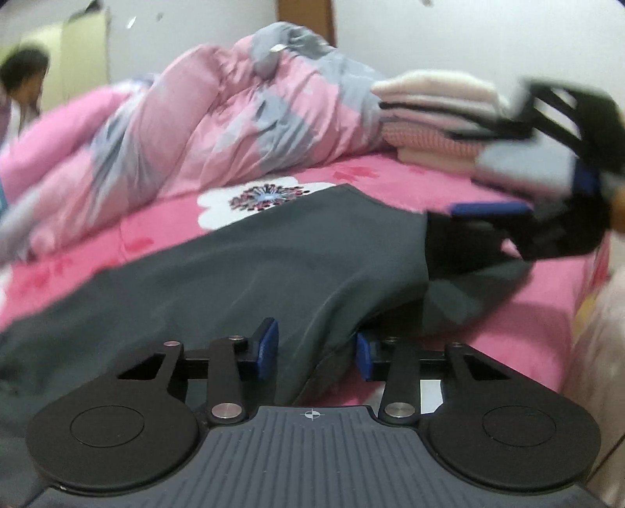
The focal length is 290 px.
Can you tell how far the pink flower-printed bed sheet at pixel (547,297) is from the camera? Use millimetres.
Looks like 199mm.
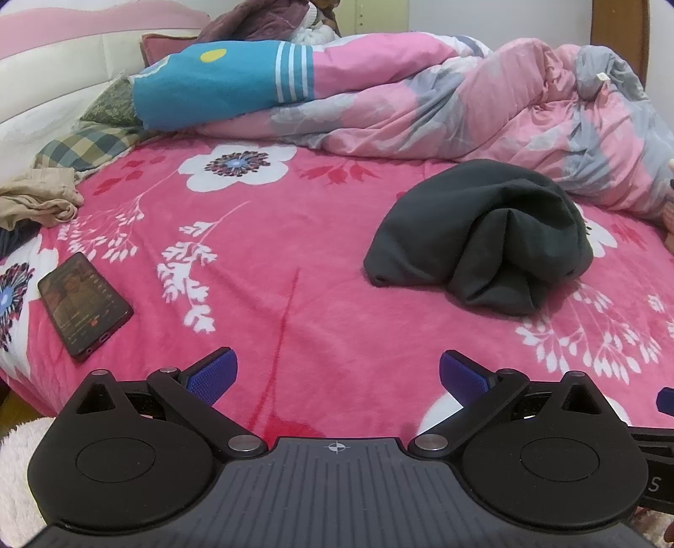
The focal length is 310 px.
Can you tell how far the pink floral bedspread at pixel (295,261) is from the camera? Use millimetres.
Looks like 303mm.
